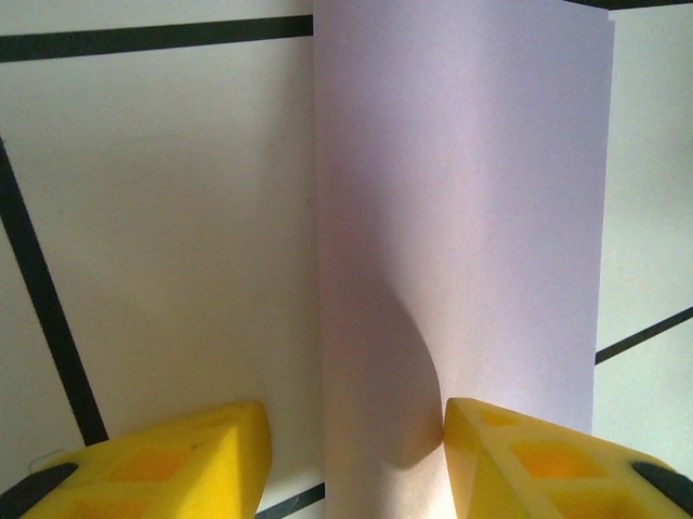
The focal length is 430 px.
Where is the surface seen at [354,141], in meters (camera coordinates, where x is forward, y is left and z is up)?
(0.091, -0.002, 0.026)

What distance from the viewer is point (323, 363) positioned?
0.309ft

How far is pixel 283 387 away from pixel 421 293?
3.7 centimetres

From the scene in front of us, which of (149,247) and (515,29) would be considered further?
(515,29)

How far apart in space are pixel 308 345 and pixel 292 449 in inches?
0.94

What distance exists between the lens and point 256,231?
0.284 feet

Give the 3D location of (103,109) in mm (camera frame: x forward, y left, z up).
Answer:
(74, 42, 27)

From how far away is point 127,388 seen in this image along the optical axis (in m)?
0.081

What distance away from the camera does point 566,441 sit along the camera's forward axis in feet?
0.231

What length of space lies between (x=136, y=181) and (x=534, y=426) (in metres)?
0.084

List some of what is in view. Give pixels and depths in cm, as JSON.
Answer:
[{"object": "paper", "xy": [466, 195], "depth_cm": 10.5}]

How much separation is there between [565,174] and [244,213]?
87 mm

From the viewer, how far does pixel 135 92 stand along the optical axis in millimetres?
76

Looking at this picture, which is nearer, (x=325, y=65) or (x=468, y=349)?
(x=325, y=65)

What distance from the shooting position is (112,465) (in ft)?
0.210

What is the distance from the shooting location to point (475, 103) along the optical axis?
10.3 cm

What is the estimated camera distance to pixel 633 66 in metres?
0.121

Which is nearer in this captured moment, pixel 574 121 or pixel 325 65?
pixel 325 65
